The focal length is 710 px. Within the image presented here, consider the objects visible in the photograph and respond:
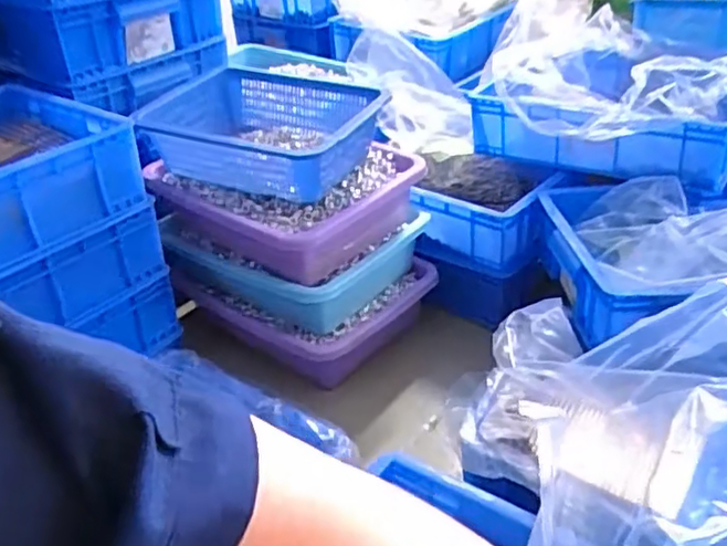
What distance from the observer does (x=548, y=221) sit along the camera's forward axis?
1064 mm

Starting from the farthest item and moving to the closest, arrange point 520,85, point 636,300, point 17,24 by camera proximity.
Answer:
point 520,85 > point 17,24 > point 636,300

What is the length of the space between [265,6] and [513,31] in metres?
0.592

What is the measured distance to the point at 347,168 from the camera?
3.260 ft

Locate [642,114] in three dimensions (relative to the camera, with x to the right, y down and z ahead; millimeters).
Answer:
(394, -224, 1001)

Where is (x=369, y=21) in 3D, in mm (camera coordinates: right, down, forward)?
(15, -601, 1693)

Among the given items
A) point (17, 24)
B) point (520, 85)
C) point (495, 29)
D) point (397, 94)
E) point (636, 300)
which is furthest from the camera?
point (495, 29)

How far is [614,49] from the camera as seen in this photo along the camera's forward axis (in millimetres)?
1261

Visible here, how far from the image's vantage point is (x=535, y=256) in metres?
1.093

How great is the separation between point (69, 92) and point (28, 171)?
24.9 cm

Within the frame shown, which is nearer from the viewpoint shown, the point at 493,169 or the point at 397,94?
the point at 493,169

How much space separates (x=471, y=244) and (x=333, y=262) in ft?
0.808

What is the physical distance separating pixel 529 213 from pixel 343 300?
316 mm

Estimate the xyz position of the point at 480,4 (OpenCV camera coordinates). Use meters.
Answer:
(0.273, -0.627, 1.657)

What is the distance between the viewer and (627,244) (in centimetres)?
95.0

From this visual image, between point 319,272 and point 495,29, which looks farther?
point 495,29

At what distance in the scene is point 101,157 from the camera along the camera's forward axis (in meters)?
0.839

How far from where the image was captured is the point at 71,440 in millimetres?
154

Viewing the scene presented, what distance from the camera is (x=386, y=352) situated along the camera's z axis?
1213mm

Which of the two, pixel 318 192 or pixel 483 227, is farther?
pixel 483 227

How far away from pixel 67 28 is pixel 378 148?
478mm

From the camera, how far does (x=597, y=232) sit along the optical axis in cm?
100.6

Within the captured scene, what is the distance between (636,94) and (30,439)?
99.7cm
